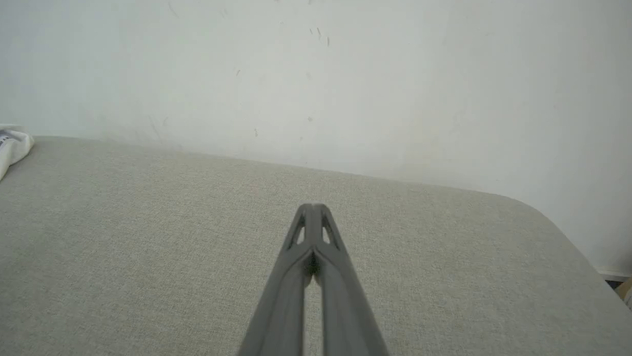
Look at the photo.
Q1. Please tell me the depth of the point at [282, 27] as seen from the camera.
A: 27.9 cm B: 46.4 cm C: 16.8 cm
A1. B

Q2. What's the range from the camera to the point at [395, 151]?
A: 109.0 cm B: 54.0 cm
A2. B

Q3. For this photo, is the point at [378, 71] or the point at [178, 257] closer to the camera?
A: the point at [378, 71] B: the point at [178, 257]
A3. B

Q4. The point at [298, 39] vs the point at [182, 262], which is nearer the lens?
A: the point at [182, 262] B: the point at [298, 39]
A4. A

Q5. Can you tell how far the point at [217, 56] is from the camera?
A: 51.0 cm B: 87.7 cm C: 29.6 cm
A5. A

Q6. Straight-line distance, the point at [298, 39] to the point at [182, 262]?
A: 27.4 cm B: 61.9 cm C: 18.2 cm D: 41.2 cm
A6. D

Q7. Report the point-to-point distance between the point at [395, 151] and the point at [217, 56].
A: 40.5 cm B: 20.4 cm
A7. A

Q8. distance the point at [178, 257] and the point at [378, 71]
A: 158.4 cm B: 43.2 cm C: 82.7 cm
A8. B

